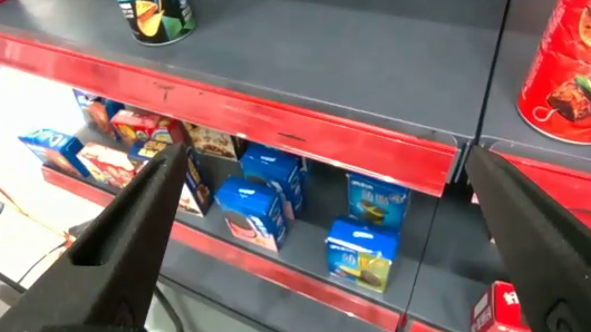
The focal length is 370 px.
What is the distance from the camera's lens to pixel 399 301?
0.570 m

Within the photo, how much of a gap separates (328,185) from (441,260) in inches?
9.73

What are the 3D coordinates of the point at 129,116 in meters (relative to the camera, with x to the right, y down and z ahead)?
(-0.348, -0.104, 0.772)

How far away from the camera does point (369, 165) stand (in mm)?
286

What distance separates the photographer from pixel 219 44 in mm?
356

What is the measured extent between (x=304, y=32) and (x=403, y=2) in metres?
0.105

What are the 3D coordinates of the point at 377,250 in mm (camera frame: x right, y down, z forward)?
(115, 118, 507)

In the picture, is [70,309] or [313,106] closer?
[70,309]

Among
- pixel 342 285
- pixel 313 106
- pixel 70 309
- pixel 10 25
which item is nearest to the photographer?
pixel 70 309

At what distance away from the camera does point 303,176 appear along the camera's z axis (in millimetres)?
668

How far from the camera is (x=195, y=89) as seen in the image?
1.075 ft

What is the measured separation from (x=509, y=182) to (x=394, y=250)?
0.427 metres

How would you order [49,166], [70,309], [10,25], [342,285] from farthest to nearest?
[49,166], [342,285], [10,25], [70,309]

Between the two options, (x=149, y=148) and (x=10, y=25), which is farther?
(x=149, y=148)

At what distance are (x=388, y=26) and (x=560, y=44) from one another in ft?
0.531

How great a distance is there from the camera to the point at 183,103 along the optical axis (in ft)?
1.130

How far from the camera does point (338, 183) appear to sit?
28.53 inches

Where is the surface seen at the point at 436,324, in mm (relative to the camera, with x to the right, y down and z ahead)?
(213, 240, 541)

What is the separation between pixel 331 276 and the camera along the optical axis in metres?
0.609

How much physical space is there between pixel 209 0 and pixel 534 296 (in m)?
0.422

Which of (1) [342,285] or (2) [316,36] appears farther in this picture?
(1) [342,285]

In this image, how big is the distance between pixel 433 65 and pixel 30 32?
1.363ft

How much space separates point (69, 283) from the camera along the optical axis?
2.83 inches
